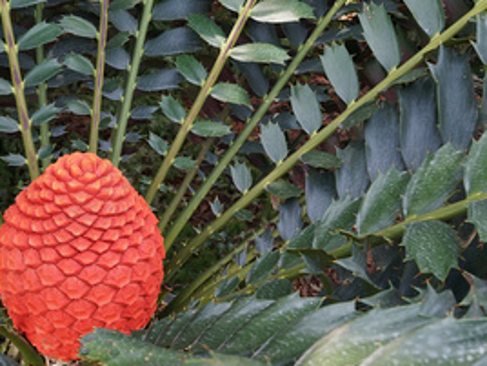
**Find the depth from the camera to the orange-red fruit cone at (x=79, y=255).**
~1.50 m

